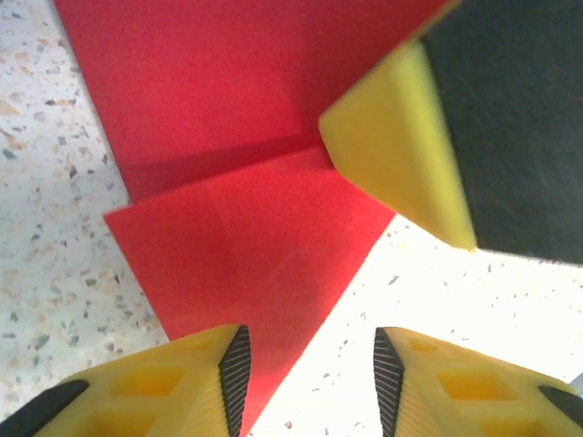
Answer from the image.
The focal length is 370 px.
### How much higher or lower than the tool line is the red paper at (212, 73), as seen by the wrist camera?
0.057 meters up.

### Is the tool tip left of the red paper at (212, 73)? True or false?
False.

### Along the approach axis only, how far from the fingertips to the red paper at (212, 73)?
0.051 meters.

